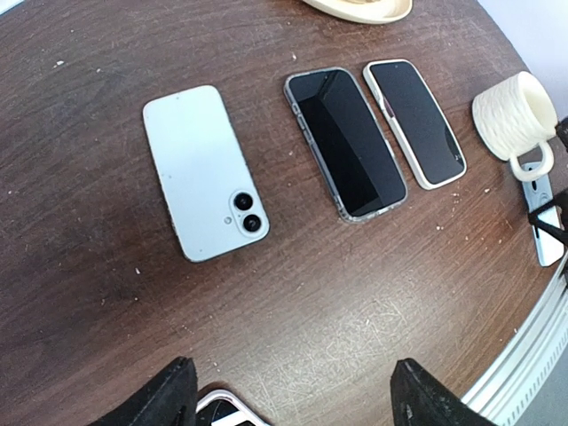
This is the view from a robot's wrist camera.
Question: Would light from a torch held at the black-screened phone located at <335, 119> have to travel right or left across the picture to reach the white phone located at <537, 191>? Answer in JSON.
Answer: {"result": "right"}

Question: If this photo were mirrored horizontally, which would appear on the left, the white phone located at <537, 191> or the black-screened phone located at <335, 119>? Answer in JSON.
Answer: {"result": "the white phone"}

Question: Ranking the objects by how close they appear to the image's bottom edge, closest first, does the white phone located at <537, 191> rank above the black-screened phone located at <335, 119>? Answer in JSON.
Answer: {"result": "yes"}

